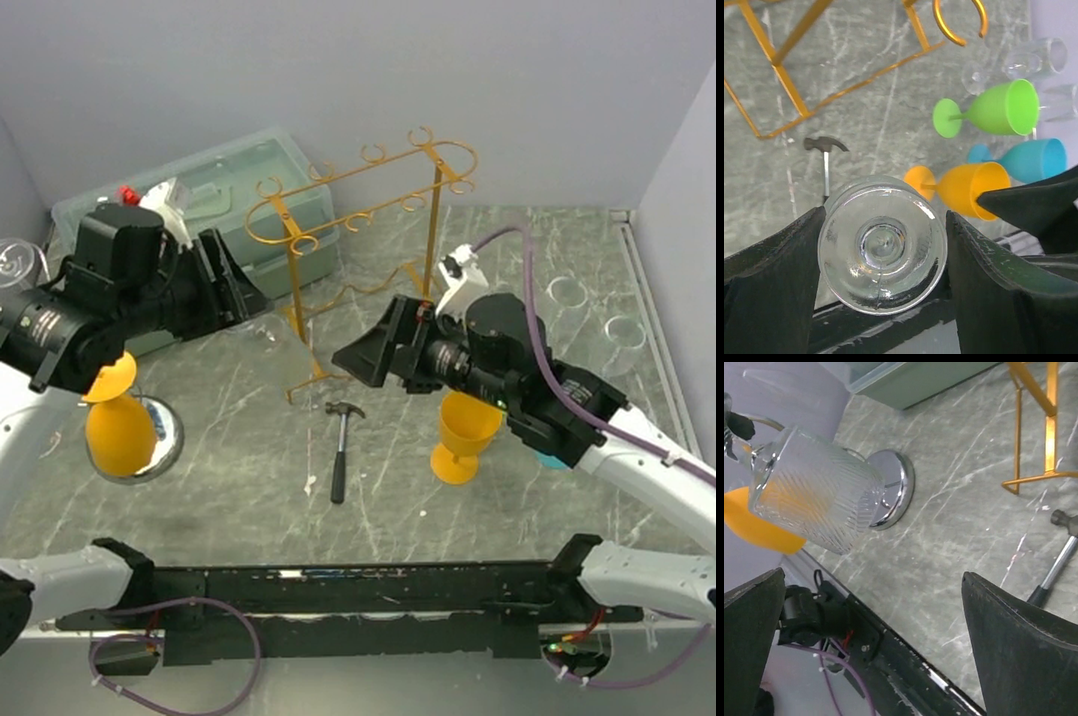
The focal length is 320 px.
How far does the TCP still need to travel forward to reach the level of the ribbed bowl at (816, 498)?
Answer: 2.7 in.
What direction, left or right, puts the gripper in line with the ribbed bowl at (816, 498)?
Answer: Left.
